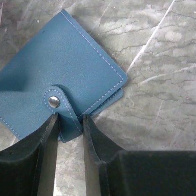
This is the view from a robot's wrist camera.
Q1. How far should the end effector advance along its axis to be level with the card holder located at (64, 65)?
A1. I'd say 2.6 centimeters.

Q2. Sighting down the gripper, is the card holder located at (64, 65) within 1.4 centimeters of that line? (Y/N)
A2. N

